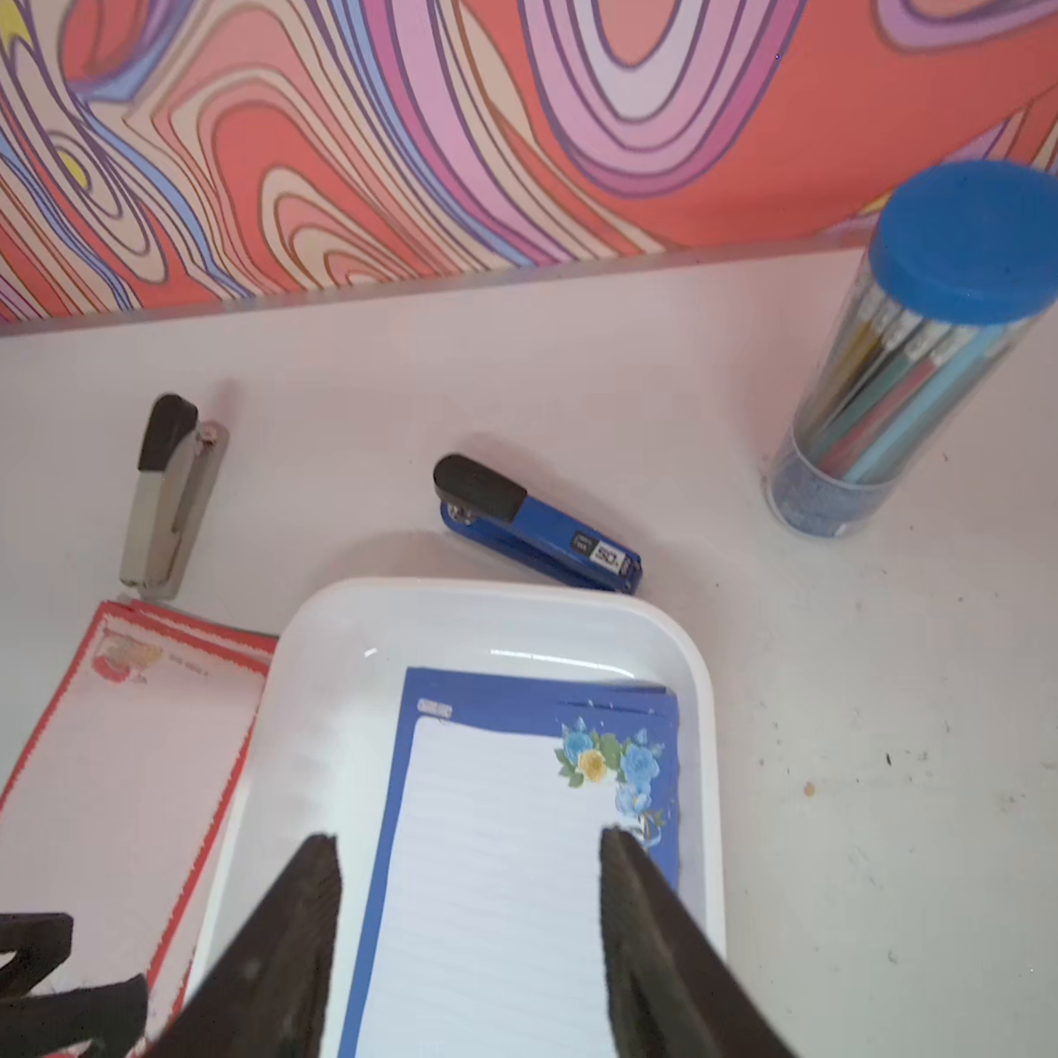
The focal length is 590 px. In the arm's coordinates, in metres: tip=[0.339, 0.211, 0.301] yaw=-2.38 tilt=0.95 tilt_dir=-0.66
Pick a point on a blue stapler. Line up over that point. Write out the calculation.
Blue stapler: at (534, 535)
Going straight down, the gripper lands at: (571, 858)
Gap right in the image ~ -0.011 m
Gap up in the image ~ 0.176 m
Image right, in the arm's axes = (cos(yaw), sin(yaw)) = (cos(-2.38), sin(-2.38)) = (-0.724, -0.690)
Image up, in the arm's axes = (-sin(yaw), cos(yaw)) = (0.690, -0.724)
Move = gap right * image right + gap up * image up = -0.011 * (-0.724, -0.690) + 0.176 * (0.690, -0.724) = (0.129, -0.120) m
New position = tip + move = (0.339, 0.211) + (0.129, -0.120) = (0.468, 0.091) m
Length of the move = sqrt(0.129**2 + (-0.120)**2) = 0.176 m
Lined up before the move (within 0.02 m)? 0.176 >= 0.02, so no
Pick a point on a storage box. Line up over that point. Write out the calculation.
Storage box: at (481, 595)
Going straight down, the gripper lands at: (571, 858)
Gap right in the image ~ -0.041 m
Gap up in the image ~ 0.131 m
Image right, in the arm's axes = (cos(yaw), sin(yaw)) = (cos(-2.38), sin(-2.38)) = (-0.724, -0.690)
Image up, in the arm's axes = (-sin(yaw), cos(yaw)) = (0.690, -0.724)
Move = gap right * image right + gap up * image up = -0.041 * (-0.724, -0.690) + 0.131 * (0.690, -0.724) = (0.120, -0.067) m
New position = tip + move = (0.339, 0.211) + (0.120, -0.067) = (0.459, 0.144) m
Length of the move = sqrt(0.120**2 + (-0.067)**2) = 0.137 m
Lined up before the move (within 0.02 m)? 0.137 >= 0.02, so no
